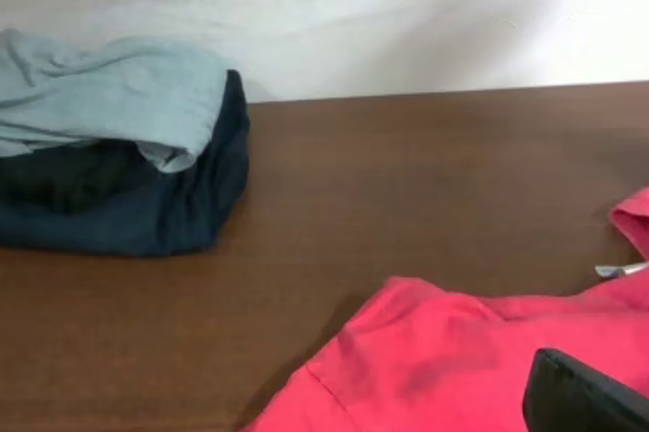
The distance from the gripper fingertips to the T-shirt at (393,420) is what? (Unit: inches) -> approximately 7.9 in
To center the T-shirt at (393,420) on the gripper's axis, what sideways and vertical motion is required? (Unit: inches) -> right by 2.7 in, then down by 5.8 in
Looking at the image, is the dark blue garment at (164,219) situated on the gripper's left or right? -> left
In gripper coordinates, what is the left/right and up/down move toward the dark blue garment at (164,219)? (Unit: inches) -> left by 2.3 in, then down by 5.0 in
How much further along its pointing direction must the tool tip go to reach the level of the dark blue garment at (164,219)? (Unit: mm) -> approximately 274 mm
